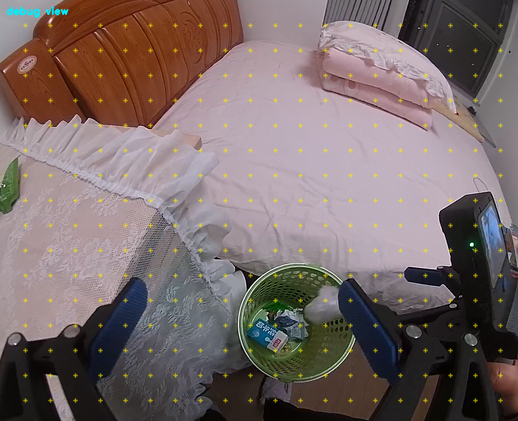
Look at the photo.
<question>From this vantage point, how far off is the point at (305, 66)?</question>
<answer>116.8 cm</answer>
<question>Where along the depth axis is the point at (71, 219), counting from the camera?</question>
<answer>21.8 cm</answer>
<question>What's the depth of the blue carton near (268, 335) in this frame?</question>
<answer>60.4 cm</answer>
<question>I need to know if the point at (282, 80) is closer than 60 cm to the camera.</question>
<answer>No</answer>
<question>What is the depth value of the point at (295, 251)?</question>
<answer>58.2 cm</answer>
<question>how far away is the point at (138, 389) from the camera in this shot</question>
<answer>23.4 cm</answer>
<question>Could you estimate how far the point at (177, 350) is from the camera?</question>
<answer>35.1 cm</answer>
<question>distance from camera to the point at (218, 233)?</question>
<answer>34.8 cm</answer>
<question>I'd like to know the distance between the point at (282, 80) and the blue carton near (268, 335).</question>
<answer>107.1 cm</answer>
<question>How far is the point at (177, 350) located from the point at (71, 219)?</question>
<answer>28.4 cm</answer>
